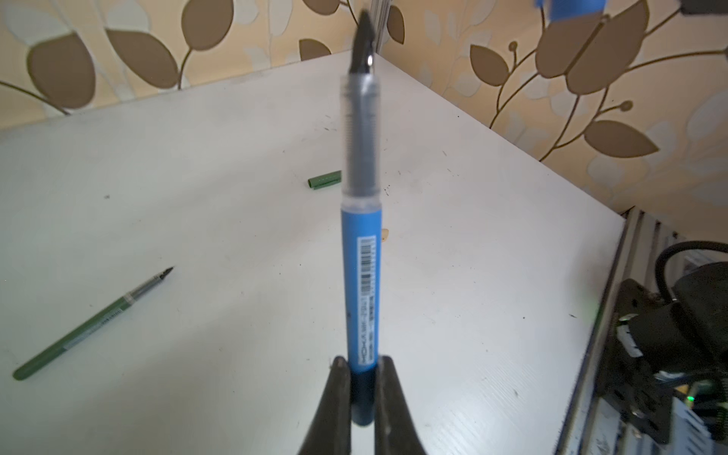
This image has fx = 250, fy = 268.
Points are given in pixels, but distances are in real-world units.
The segment joining the spot at (370,373) and the spot at (481,20) has a length of 70 cm.
The spot at (481,20) sits 55 cm from the camera.
The depth of the spot at (264,225) is 33 cm.
Between the spot at (278,122) and the spot at (370,373), the greater distance from the camera belongs to the spot at (278,122).
The 3D distance between the spot at (284,204) and the spot at (278,122) comes to 18 cm.
The distance from the camera to the spot at (284,204) comes out to 35 cm.
The spot at (353,317) sits 8 cm from the camera.
